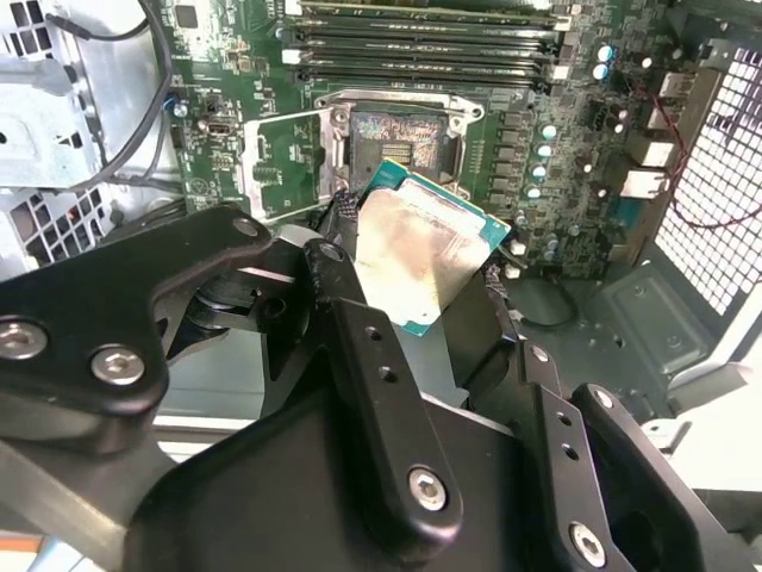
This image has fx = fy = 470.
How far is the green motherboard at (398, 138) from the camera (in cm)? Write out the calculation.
Real size ≈ 28.5 cm
Edge pixels: (173, 138), (629, 138)
Apparent size = 629 - 173 = 456 px
Depth = focal length × real size / apparent size = 470 × 28.5 / 456 = 29.4 cm
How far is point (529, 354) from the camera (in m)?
0.115
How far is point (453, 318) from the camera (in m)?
0.151
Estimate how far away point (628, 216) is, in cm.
31.5
